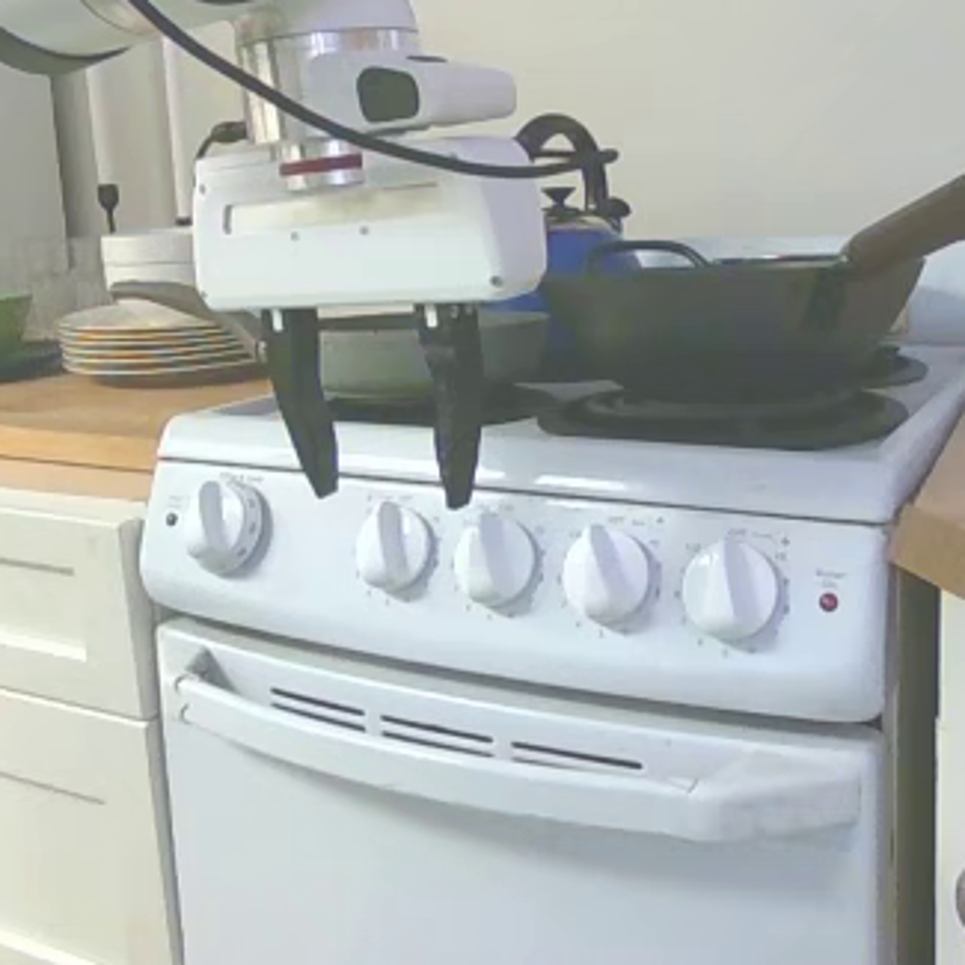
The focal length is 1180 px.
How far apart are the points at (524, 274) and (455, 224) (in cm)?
3.7
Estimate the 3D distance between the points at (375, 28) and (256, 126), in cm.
7.1
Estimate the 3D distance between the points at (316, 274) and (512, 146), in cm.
11.8
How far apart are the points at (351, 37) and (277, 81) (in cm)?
3.9
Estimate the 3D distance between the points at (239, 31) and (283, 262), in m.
0.113
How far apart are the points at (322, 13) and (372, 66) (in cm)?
3.4
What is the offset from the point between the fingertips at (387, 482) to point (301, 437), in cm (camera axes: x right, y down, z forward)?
-4.6, -2.1, 1.3
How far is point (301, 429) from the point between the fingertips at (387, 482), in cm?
5.4
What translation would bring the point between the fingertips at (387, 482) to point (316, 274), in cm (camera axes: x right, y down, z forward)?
-3.2, -10.3, -2.2
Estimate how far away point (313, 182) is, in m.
0.563
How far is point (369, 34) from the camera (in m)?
0.530
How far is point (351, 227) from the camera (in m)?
0.554
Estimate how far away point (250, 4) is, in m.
0.480
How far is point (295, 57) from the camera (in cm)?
52.5
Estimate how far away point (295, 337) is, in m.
0.597
